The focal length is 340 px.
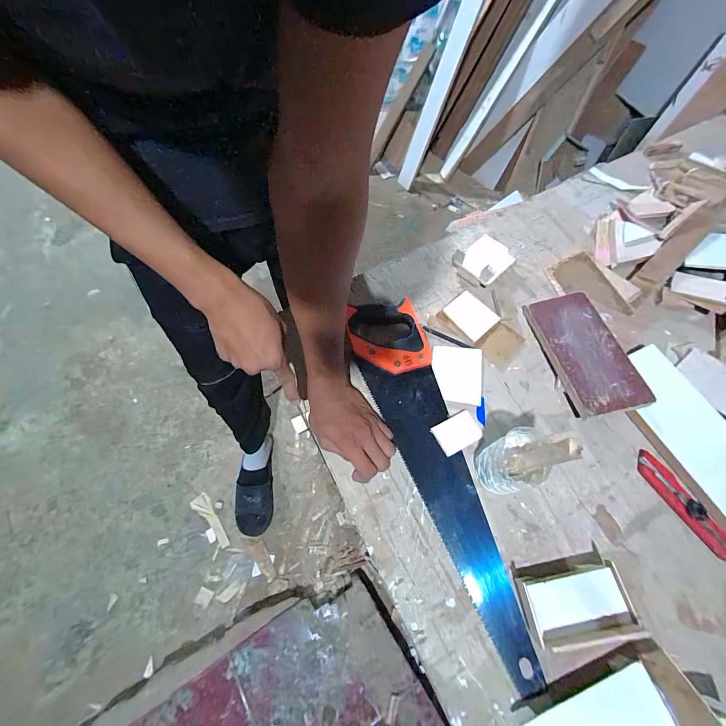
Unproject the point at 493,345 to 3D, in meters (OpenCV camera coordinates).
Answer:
(0.210, -0.029, 0.552)

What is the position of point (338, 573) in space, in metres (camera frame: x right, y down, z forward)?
(-0.068, 0.595, 0.971)

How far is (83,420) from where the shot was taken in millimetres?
1203

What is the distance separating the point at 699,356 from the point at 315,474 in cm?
97.6

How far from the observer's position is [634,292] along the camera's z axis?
541 mm

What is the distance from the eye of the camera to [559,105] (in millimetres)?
1348

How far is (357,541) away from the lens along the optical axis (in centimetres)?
101.1

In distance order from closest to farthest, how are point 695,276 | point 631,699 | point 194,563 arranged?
point 631,699 → point 695,276 → point 194,563

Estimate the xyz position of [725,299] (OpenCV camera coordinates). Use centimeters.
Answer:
(55.8, -9.7, 52.8)

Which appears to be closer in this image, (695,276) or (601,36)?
(695,276)

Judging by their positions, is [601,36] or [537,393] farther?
[601,36]

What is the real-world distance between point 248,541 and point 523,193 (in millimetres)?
1733

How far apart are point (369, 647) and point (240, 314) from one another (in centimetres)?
89.8

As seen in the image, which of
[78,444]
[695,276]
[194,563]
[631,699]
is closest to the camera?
[631,699]

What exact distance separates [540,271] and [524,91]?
4.278 ft

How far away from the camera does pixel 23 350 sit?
1.312m

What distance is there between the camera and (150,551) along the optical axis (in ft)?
3.342

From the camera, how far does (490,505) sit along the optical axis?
0.442m

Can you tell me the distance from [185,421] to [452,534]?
1.065 m

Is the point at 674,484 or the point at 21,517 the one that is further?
the point at 21,517

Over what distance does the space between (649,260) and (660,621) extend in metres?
0.519

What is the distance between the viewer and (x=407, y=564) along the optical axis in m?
0.420

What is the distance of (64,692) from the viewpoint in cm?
86.1
